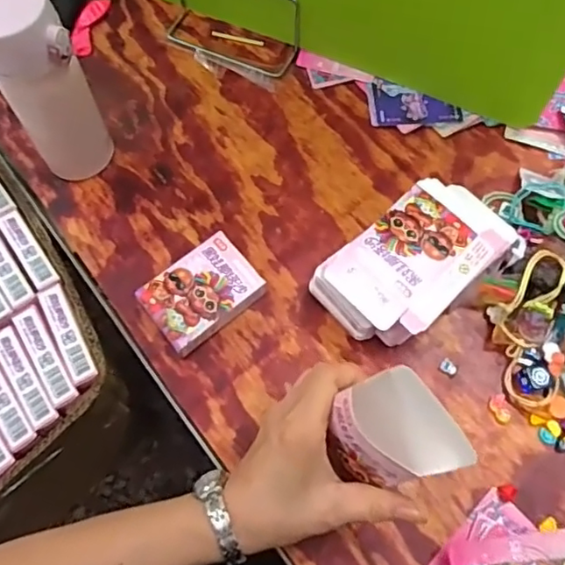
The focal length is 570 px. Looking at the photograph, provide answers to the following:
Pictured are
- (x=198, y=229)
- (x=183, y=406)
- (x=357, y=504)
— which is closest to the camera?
(x=357, y=504)

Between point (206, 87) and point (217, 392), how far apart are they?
319 mm

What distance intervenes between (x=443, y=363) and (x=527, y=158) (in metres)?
0.233

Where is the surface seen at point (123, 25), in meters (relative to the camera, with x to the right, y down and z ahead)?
(-0.186, -0.300, 0.629)

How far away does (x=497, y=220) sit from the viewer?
0.492m

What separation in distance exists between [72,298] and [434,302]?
0.303m

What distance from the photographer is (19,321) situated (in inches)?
19.41

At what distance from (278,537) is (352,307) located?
0.547ft

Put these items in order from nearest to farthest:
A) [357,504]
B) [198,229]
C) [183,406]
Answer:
[357,504] → [183,406] → [198,229]

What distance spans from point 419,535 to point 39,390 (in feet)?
1.011

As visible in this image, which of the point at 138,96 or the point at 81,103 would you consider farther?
the point at 138,96

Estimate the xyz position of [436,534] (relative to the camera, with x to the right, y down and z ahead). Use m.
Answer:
(0.110, 0.177, 0.447)

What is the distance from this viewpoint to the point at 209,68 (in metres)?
0.602

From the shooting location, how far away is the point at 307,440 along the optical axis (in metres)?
0.370

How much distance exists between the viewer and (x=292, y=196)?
0.550 m

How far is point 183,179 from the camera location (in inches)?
21.87

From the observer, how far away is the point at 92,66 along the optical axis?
59.9 cm

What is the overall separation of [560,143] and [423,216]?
20.1cm

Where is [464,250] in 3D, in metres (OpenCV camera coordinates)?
(0.146, -0.028, 0.468)

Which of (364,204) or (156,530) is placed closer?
(156,530)

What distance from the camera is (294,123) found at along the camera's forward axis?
579 mm

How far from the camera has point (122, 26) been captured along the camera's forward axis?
0.628 metres

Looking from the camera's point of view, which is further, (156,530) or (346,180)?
(346,180)
